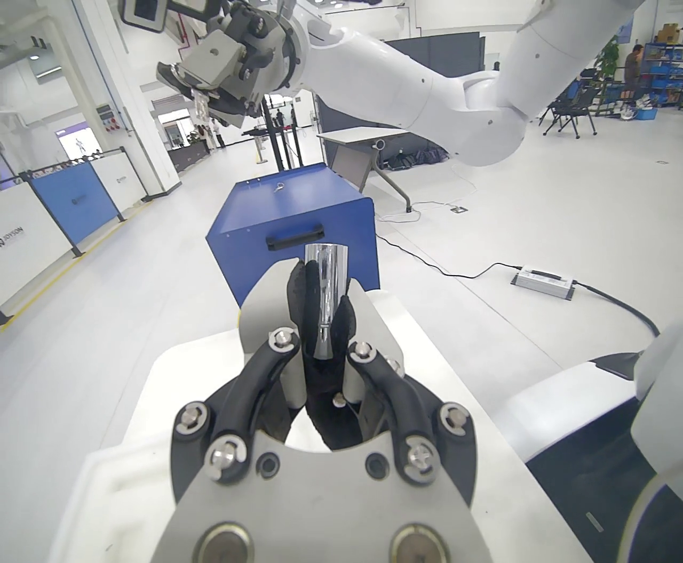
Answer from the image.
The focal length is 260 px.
closer one (the surface at column 80, row 415, the surface at column 337, row 367) - The surface at column 337, row 367
the surface at column 78, row 399 camera depth - 131.0 centimeters
camera range to the surface at column 573, row 337 - 110.5 centimeters
